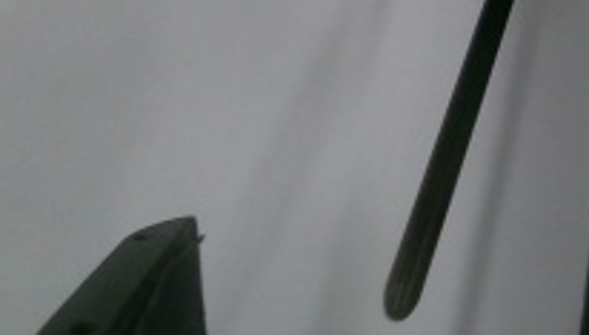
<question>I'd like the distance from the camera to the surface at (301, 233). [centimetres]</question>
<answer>18.0 centimetres.</answer>
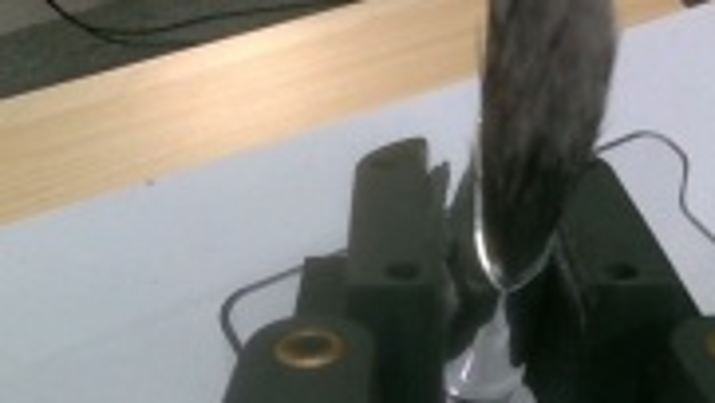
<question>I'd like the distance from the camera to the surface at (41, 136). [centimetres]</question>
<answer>38.6 centimetres.</answer>
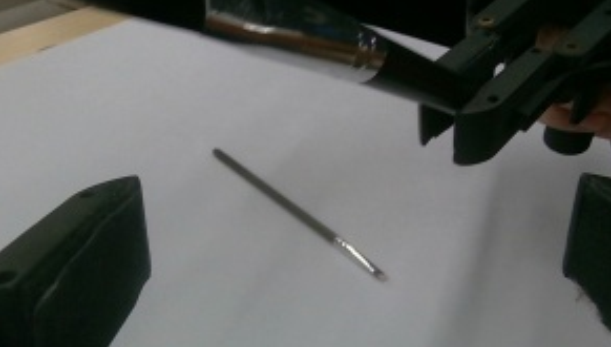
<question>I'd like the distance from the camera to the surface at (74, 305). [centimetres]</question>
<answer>6.8 centimetres.</answer>
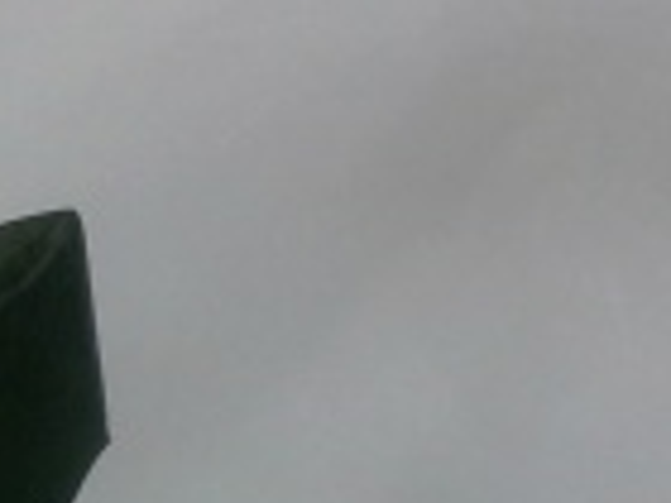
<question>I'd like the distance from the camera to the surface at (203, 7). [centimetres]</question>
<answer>42.0 centimetres.</answer>
